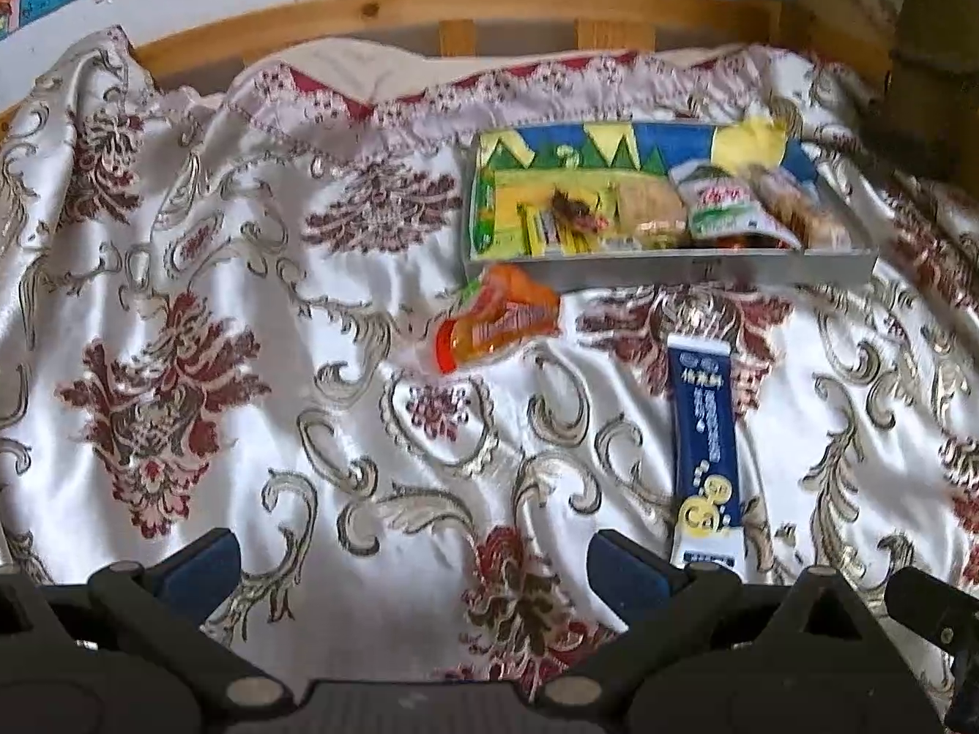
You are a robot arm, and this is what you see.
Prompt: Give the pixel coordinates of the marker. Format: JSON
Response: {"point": null}

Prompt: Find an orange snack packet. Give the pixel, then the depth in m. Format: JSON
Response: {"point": [495, 327], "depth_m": 0.340}

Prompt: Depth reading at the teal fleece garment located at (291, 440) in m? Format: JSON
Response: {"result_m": null}

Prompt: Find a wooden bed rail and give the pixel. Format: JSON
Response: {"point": [411, 5]}

